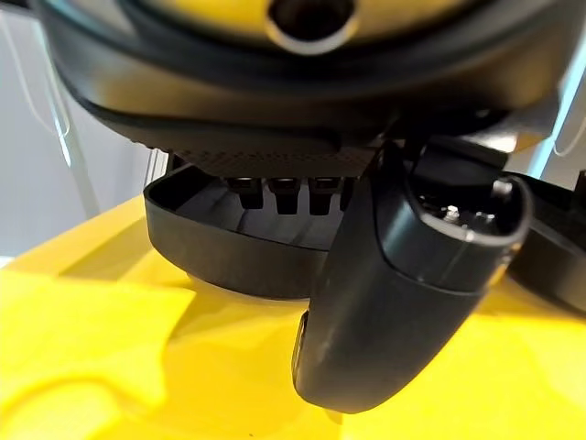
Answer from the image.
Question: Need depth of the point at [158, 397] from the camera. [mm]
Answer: Around 116 mm.

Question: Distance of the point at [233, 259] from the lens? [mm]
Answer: Depth: 143 mm.

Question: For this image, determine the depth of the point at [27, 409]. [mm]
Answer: Around 108 mm.

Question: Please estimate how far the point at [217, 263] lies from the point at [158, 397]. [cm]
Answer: That's roughly 6.2 cm.

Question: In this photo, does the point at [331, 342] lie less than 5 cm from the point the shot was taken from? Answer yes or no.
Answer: No

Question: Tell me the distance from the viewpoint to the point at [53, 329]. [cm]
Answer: I'd estimate 14.3 cm.

